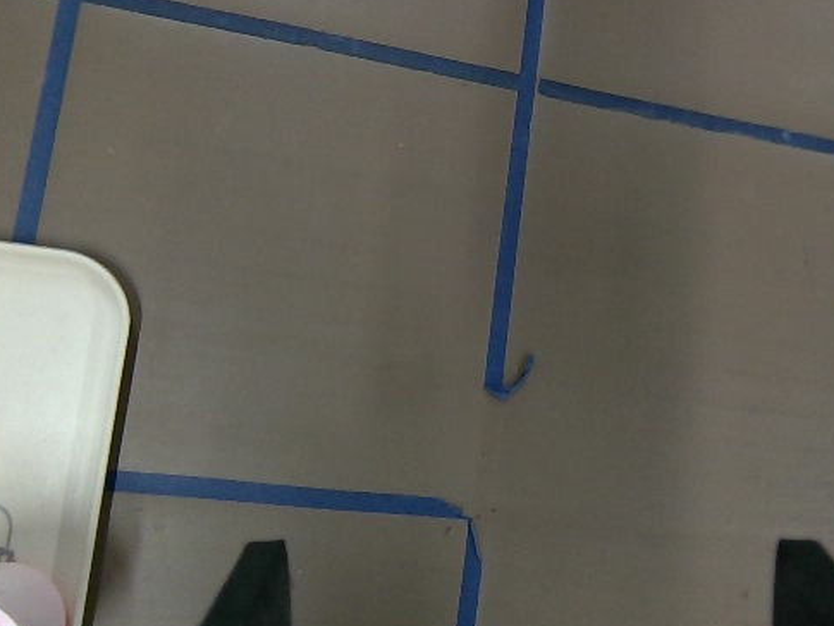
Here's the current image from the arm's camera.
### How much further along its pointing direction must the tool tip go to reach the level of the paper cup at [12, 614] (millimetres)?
134 millimetres

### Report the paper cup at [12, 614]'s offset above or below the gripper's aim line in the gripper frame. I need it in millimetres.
Down by 91 millimetres

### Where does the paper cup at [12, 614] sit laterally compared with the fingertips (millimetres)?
Left by 192 millimetres

